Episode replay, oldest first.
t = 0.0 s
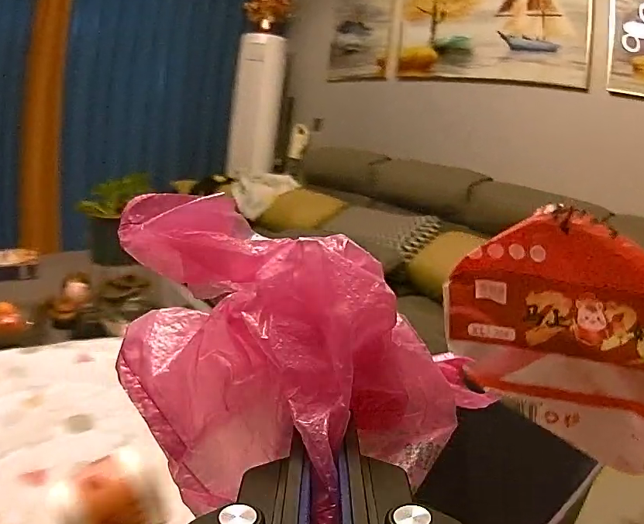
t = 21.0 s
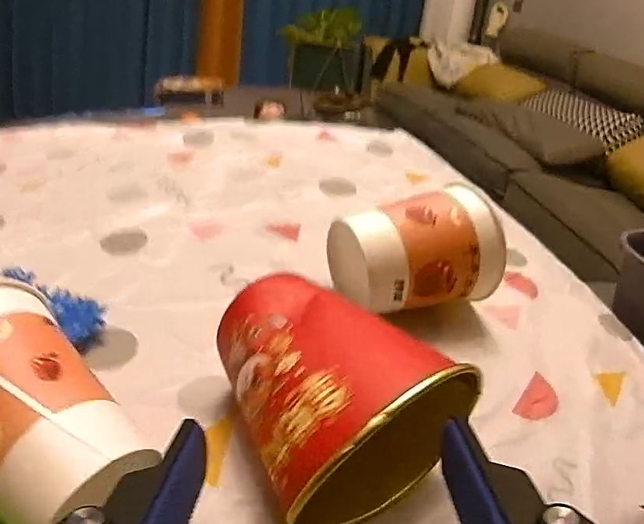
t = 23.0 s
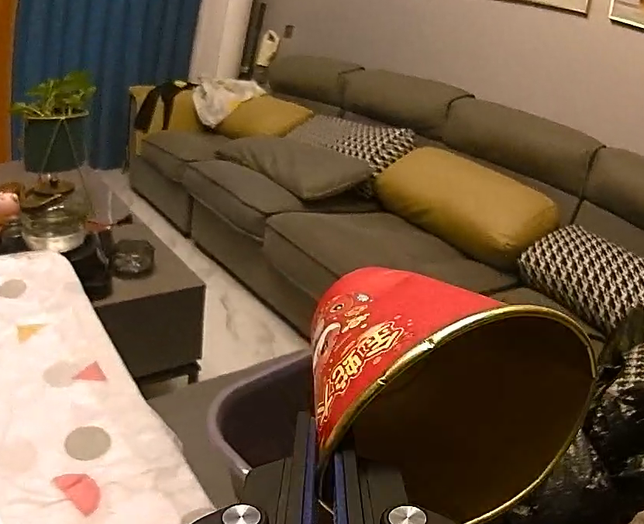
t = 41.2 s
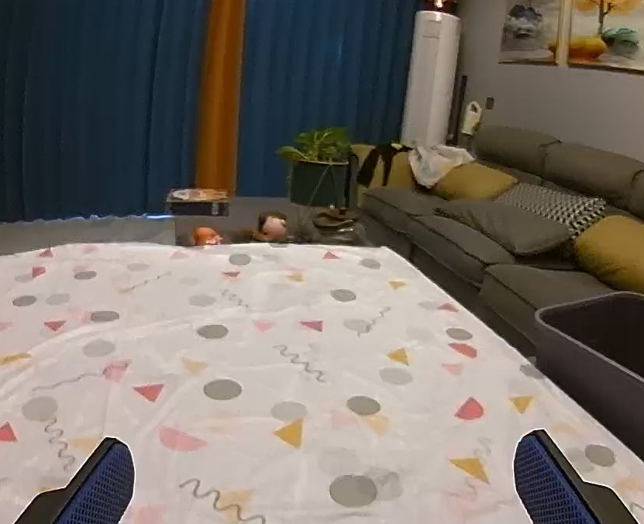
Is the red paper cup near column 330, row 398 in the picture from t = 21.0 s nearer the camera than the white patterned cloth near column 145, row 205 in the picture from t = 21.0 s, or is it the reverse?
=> red paper cup
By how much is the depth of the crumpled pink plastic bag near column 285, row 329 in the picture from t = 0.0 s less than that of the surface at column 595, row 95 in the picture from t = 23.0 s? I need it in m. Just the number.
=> 1.46
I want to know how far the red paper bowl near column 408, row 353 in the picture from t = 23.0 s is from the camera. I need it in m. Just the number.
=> 0.10
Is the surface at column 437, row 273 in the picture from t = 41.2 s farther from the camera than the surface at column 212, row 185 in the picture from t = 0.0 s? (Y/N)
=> N
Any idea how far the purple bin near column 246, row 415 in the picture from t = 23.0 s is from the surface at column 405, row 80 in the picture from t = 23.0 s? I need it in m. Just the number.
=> 2.11
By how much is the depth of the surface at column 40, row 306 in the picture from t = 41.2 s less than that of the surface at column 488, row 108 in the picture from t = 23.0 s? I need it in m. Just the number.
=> 1.31
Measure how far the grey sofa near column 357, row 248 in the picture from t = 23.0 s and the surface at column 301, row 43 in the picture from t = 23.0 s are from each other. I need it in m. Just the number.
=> 2.04
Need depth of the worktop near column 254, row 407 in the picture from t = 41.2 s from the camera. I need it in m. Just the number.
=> 0.37
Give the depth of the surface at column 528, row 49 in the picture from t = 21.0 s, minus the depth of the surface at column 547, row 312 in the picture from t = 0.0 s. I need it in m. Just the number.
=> 2.19
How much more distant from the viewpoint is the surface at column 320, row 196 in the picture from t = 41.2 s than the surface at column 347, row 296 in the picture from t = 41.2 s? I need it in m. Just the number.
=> 0.93
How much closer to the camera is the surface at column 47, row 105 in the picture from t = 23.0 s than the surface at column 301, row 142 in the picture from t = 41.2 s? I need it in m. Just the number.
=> 0.53
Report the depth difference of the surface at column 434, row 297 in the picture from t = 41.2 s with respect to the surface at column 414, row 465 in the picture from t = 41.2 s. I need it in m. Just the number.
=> 0.32
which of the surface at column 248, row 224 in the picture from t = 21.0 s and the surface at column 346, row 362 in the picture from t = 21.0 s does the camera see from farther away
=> surface at column 248, row 224 in the picture from t = 21.0 s
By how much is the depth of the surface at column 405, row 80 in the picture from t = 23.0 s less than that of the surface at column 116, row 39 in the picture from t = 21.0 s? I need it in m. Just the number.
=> 0.55
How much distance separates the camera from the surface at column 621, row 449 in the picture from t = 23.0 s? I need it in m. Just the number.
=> 0.14
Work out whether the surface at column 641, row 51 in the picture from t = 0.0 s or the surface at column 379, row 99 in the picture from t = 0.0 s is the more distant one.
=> surface at column 379, row 99 in the picture from t = 0.0 s
